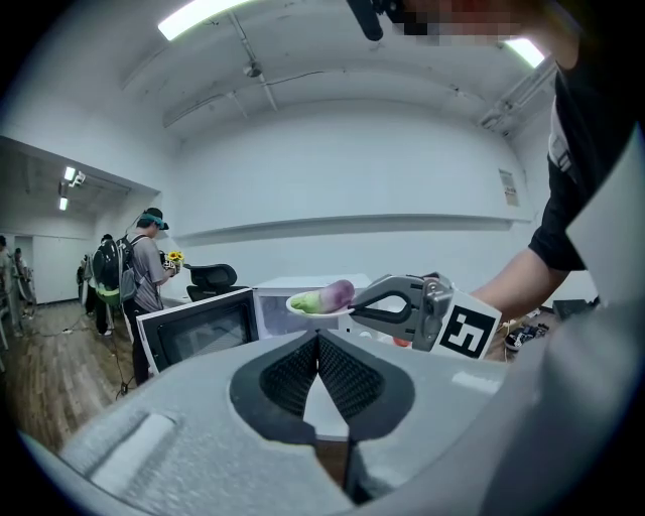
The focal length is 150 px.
- Guess how far the point at 263,242 is from the lens. Measure in m. Use a full sentence.
- From where the picture was taken, the point at 263,242 is about 1.7 m away.
- Report the depth value at the point at 243,199. Measure in m. Use a full sentence.
- The z-distance from the camera to the point at 243,199 is 1.5 m.
- Tell me how far into the scene the point at 287,140 sits, measured from the camera. Measure in m. Use a full sentence.
- The picture puts the point at 287,140 at a depth of 1.5 m.
- I want to know how far the point at 285,249 is from the point at 273,269. Measure in m. Use a full sentence.
- Going straight from the point at 285,249 to the point at 273,269 covers 0.3 m.
- Distance from camera to the point at 445,212: does it exceed 0.6 m?
- Yes
- Need depth of the point at 323,132 from the camera. Measure in m. Use a full sentence.
- From where the picture was taken, the point at 323,132 is about 1.5 m away.
